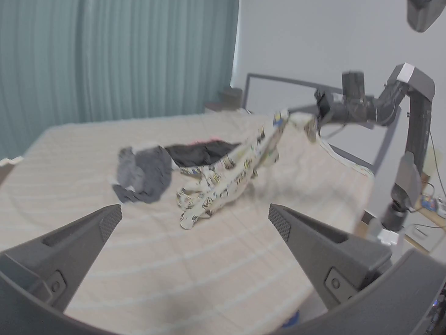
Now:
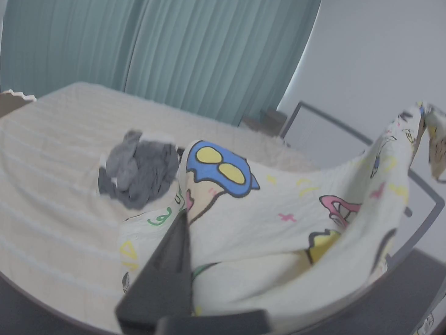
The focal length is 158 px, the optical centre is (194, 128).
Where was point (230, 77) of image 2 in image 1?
[181, 74]
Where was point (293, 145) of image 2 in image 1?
[254, 111]
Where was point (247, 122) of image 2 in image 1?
[209, 106]
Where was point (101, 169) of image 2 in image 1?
[114, 186]
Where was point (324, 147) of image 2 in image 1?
[281, 103]
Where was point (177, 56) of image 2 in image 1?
[129, 72]
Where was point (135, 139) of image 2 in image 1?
[130, 153]
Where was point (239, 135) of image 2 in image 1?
[207, 120]
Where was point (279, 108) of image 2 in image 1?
[233, 85]
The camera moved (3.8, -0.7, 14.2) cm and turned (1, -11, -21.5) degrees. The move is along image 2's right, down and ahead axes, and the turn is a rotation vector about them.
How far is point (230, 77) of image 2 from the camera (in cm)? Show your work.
In image 1: (181, 74)
Lens distortion: small
With the camera's turn undone = (181, 74) rotated by (-1, 11, 21.5) degrees = (231, 81)
Disparity in y = 81 - 77 = 4 px, too small to triangulate
Depth by eye ~ 147.9 cm
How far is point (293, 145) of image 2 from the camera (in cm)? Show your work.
In image 1: (254, 111)
Lens distortion: too large to triangulate
Depth by eye ~ 134.5 cm
